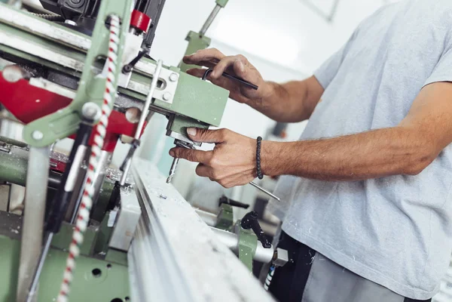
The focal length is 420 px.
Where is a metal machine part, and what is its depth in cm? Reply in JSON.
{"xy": [140, 124], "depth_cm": 56.2}
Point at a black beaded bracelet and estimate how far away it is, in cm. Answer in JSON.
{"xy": [258, 158], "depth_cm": 68.9}
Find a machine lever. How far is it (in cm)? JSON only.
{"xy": [255, 227], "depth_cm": 73.9}
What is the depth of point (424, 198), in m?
0.70
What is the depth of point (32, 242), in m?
0.54
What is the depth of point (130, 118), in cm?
57.7
